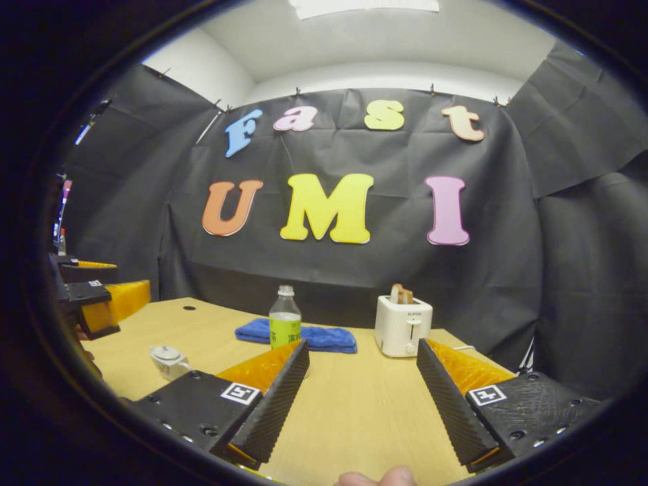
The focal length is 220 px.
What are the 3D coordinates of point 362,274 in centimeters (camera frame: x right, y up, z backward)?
(13.3, -12.6, -74.6)

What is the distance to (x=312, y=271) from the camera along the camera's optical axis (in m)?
0.79

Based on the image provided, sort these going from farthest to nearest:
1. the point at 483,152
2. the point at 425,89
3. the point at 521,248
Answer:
the point at 425,89
the point at 483,152
the point at 521,248

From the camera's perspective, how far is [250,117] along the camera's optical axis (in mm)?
1196

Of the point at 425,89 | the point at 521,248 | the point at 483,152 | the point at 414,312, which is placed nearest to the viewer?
the point at 414,312

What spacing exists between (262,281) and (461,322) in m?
0.78

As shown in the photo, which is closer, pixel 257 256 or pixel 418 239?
pixel 418 239

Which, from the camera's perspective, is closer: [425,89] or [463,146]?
[463,146]

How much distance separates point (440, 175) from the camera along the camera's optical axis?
72.7cm

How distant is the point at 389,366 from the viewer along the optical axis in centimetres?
41.4

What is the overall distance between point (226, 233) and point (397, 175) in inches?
31.73

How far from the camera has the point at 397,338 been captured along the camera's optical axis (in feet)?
1.50

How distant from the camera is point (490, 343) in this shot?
538 millimetres

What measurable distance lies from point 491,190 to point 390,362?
2.576ft

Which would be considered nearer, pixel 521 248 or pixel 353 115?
pixel 521 248

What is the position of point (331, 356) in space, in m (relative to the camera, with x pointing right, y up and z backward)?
(0.005, -0.326, -0.483)

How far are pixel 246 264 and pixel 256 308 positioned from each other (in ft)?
0.67

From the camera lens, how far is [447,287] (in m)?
0.65

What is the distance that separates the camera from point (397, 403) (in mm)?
252

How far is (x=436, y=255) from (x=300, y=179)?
0.66 metres

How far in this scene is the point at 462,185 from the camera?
0.68 m

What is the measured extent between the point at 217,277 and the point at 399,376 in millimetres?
854

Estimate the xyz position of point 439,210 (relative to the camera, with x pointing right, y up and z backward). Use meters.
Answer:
(0.411, 0.136, -0.693)
